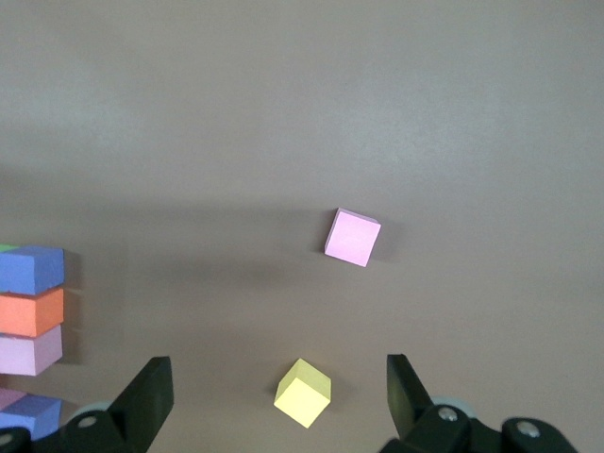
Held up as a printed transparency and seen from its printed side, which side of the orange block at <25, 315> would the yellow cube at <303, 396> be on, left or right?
right

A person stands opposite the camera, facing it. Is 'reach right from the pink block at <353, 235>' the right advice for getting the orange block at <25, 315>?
yes

